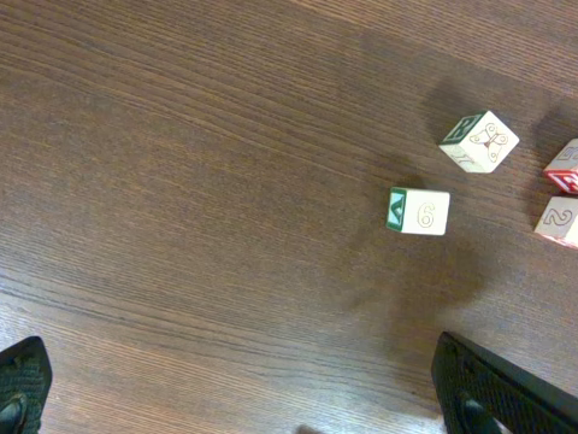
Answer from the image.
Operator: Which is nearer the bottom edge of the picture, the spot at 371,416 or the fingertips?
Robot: The spot at 371,416 is nearer the bottom of the picture than the fingertips.
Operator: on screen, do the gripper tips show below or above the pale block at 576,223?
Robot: In the photo, the gripper tips are below the pale block at 576,223.
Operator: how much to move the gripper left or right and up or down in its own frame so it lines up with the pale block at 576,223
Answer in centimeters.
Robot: It's 23.4 centimeters to the right and 5.0 centimeters down.
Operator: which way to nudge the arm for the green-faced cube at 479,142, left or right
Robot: Right, that's it.
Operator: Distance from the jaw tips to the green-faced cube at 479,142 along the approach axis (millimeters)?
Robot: 187 millimeters in the pointing direction.
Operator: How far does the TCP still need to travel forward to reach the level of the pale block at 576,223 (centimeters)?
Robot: Looks like 17.3 centimeters.
